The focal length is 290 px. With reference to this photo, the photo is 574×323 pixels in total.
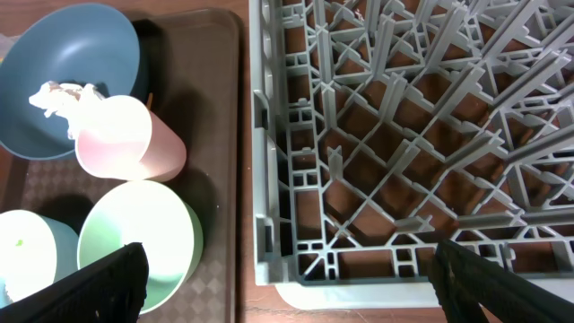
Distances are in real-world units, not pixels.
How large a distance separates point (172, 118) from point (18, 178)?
22.0 cm

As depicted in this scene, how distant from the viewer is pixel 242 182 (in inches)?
12.36

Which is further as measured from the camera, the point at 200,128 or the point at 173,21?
the point at 173,21

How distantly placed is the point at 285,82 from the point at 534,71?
21.1 cm

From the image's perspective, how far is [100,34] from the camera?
0.376 metres

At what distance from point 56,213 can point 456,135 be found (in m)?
0.455

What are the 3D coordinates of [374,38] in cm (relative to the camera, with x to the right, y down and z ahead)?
(9.8, -13.2, 31.4)

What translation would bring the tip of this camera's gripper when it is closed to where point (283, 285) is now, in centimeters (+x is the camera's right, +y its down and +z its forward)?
(0.0, 7.3, 15.4)

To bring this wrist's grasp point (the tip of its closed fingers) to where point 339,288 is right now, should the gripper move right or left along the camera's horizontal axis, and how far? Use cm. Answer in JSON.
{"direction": "right", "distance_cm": 4.6}

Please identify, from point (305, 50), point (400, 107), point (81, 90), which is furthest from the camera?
point (81, 90)

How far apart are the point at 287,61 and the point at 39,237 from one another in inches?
13.73

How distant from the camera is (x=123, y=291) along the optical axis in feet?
0.270

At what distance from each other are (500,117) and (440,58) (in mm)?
76

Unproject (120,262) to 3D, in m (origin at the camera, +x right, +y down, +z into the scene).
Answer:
(-0.046, 0.029, 0.081)

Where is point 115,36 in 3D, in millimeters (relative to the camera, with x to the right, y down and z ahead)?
(-216, -158, 368)

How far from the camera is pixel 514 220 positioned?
0.229m

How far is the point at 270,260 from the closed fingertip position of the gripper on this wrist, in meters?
0.113

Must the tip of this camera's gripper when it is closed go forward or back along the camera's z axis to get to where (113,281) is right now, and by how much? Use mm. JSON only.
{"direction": "back", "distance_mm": 17}

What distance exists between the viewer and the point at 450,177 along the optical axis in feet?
0.898

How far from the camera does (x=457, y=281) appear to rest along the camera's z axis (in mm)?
82

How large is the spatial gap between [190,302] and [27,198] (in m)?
0.254

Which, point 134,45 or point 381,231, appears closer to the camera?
point 381,231

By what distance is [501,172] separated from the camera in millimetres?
261

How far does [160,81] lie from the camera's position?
366 millimetres

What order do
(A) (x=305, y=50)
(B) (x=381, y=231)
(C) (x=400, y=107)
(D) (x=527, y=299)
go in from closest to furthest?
(D) (x=527, y=299), (B) (x=381, y=231), (C) (x=400, y=107), (A) (x=305, y=50)

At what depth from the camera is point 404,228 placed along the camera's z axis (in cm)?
25.7
